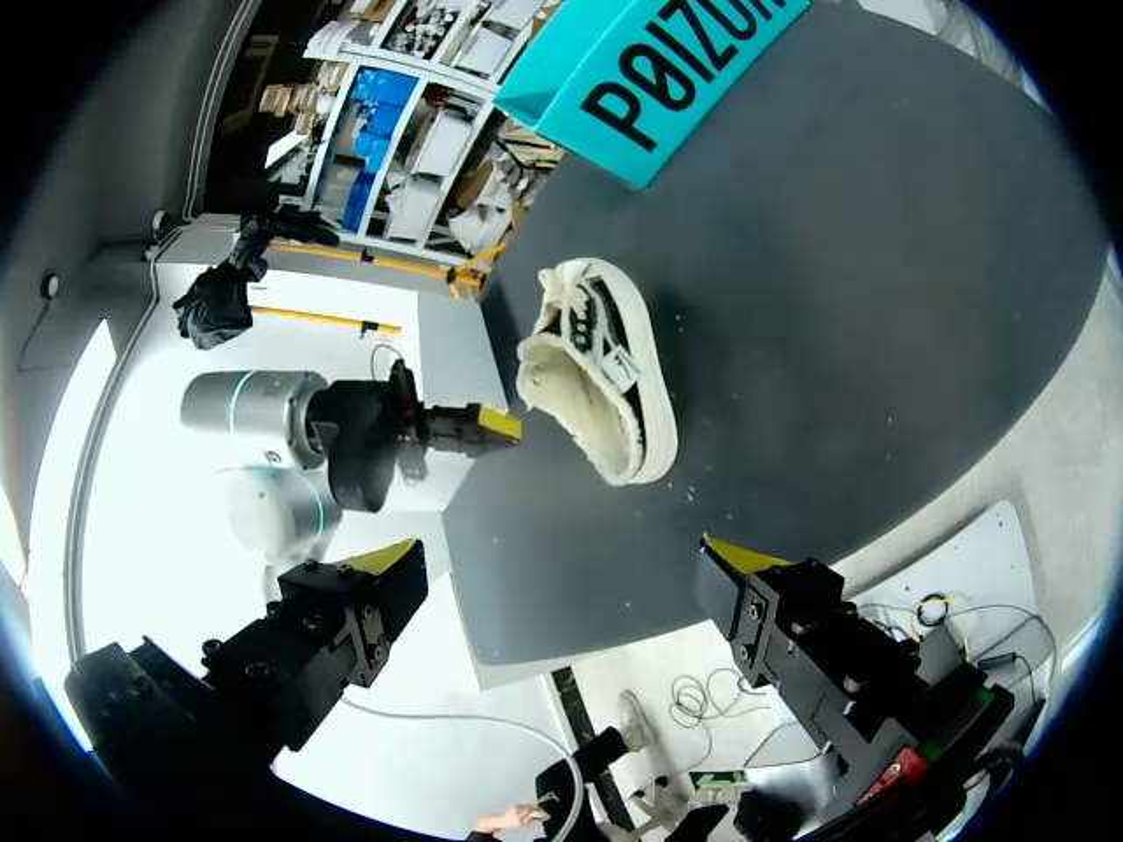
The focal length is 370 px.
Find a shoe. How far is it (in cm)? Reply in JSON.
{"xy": [590, 372], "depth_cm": 30.2}
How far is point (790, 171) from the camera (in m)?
0.226
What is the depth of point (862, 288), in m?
0.189
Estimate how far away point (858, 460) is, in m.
0.191
